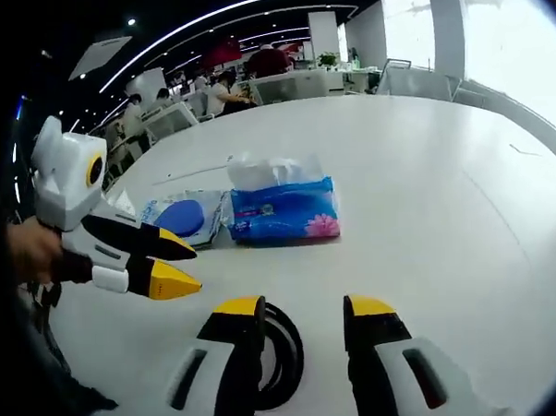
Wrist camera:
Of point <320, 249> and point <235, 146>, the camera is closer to point <320, 249>.
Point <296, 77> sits 34.8 inches from the camera.
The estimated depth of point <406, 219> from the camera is 8.7 inches.
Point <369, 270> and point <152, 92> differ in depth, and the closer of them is point <369, 270>.
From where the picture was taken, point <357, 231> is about 9.1 inches away.
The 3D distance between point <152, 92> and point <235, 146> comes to 169.0 inches.
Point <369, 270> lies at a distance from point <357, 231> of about 2.3 inches.
